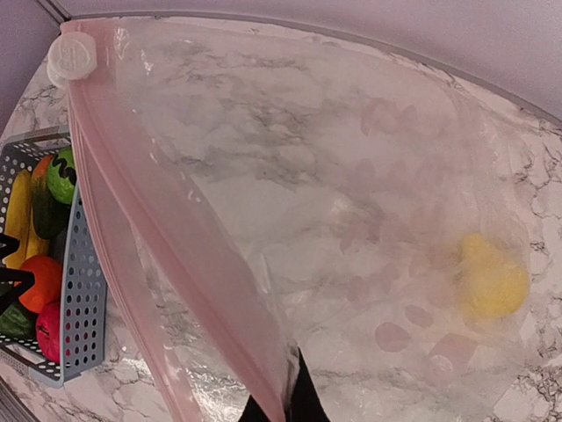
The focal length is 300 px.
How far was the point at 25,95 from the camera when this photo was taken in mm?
457

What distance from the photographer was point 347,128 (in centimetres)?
32.6

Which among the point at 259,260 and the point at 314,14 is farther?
the point at 314,14

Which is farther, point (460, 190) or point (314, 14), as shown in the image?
point (314, 14)

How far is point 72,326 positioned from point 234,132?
0.935ft

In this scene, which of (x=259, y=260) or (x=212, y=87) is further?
(x=212, y=87)

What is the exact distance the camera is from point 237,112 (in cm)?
35.2

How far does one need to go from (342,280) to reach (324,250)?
3.5 centimetres

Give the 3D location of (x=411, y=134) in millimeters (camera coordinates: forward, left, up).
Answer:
(313, -156, 84)

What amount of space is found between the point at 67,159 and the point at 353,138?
32.3 centimetres

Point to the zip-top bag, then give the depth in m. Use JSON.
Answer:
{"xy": [351, 202], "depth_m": 0.307}

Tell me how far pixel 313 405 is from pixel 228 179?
0.289 metres

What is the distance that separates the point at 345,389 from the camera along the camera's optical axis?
0.264 m

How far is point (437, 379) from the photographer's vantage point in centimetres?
25.0

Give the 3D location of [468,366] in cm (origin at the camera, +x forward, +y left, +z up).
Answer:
(24.7, -20.8, -16.8)

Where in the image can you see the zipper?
(74, 58)

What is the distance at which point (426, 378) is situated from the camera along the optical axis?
25.3cm

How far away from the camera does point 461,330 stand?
0.258 m

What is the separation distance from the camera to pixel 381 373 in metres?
0.263
